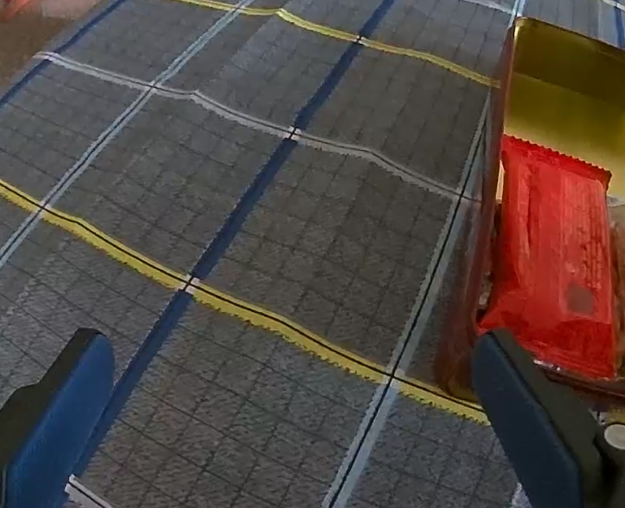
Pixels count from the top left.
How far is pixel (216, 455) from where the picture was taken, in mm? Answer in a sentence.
The estimated depth of pixel (216, 455) from the camera is 189 millimetres.
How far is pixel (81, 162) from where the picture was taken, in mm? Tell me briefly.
The scene depth at pixel (81, 162) is 267 millimetres.
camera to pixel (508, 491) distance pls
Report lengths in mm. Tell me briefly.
The camera's distance to pixel (508, 491) comes out to 182 millimetres.
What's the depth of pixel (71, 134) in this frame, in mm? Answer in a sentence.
Seen from the camera, pixel (71, 134) lies at a depth of 279 millimetres.
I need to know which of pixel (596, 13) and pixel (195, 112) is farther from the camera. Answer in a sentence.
As for pixel (596, 13) and pixel (195, 112), the farther away is pixel (596, 13).
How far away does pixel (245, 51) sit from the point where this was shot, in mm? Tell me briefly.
Pixel (245, 51) is at a depth of 318 millimetres.
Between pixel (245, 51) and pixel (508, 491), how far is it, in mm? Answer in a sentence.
The actual distance between pixel (508, 491) and pixel (245, 51) is close to 302 millimetres.
